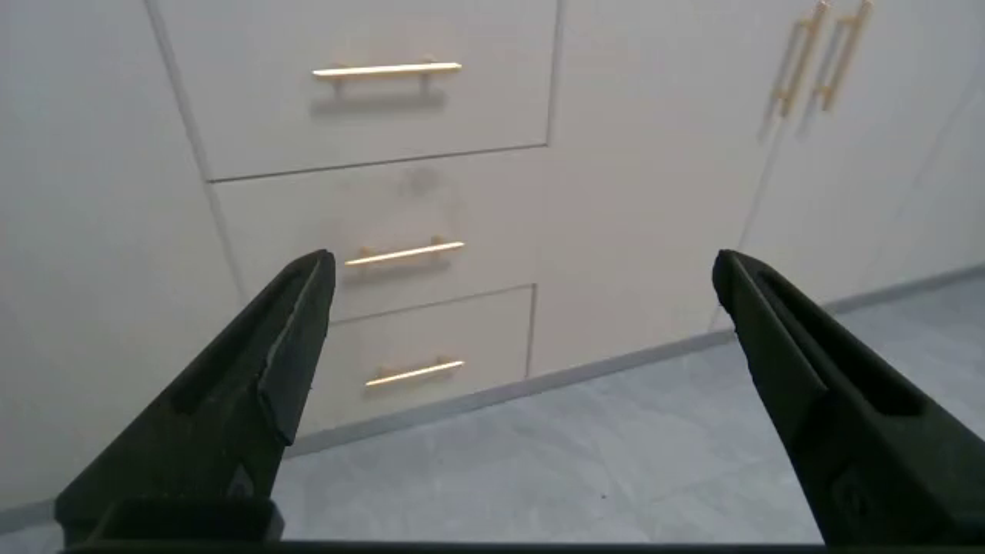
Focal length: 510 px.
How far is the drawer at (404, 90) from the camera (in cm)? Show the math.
Real size ≈ 40.0 cm
Opposite edges: (183, 90), (548, 90)
Size in the image = 548 - 183 = 365 px
Distance from the camera = focal length × real size / size in the image = 510 × 40.0 / 365 = 55.9 cm
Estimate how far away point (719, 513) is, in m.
0.809
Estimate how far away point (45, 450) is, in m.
0.691
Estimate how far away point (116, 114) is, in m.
0.485
